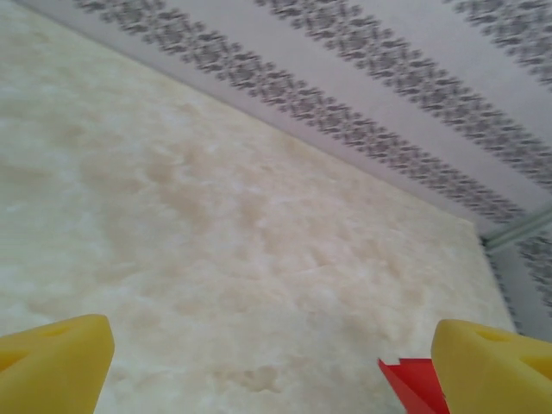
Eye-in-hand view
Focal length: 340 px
Seen from the camera, the point at x=398, y=75 lies at a depth of 536 millimeters.
The depth of the point at x=18, y=159 is 356 millimeters.
Checking the plane at pixel x=414, y=385 against the point at x=523, y=177, the one with less depth is the plane at pixel x=414, y=385.
